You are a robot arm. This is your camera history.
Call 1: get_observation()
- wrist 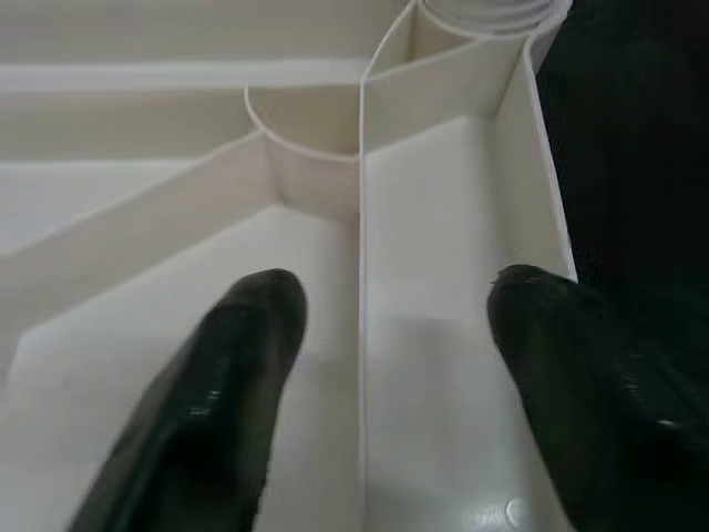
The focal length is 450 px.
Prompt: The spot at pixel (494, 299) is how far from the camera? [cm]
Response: Close to 9.8 centimetres.

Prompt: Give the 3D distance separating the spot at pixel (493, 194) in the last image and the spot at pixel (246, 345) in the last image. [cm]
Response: About 12.9 centimetres apart.

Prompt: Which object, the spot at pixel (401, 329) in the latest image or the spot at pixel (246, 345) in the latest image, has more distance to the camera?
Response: The spot at pixel (401, 329) in the latest image, by depth.

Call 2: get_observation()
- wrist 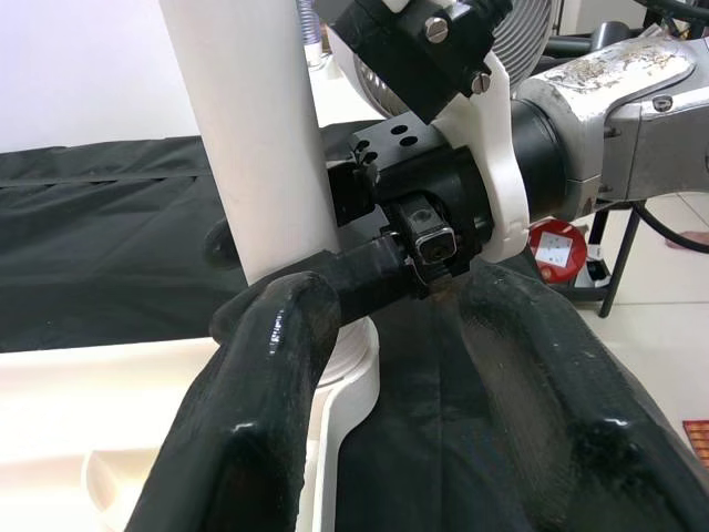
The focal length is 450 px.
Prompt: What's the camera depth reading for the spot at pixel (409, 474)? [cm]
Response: The depth is 17.2 centimetres.

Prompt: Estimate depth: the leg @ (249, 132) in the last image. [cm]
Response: About 13.6 centimetres.

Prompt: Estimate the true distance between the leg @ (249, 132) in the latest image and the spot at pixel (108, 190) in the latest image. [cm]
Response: Around 37.6 centimetres, point to point.

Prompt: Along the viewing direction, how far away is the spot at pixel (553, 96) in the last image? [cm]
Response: It's 15.7 centimetres away.

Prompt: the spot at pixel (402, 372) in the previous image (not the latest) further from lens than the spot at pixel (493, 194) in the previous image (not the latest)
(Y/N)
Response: N.

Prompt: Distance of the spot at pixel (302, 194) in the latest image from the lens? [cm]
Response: It's roughly 14.9 centimetres from the lens.

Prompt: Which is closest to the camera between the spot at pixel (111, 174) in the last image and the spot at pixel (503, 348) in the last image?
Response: Should be the spot at pixel (503, 348) in the last image.

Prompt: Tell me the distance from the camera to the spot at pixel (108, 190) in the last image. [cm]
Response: About 44.2 centimetres from the camera.

